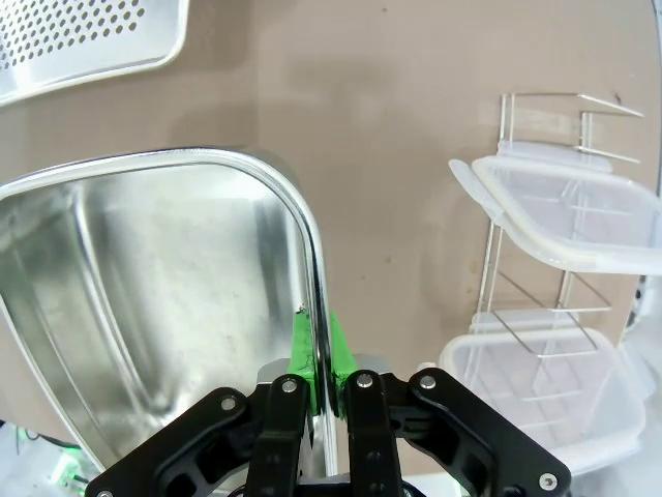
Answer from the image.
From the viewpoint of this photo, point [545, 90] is 269 millimetres away.
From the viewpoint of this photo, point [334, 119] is 285 millimetres away.
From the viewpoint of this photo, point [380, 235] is 316 millimetres away.
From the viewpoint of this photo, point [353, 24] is 258 millimetres away.
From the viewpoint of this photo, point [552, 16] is 245 millimetres away.
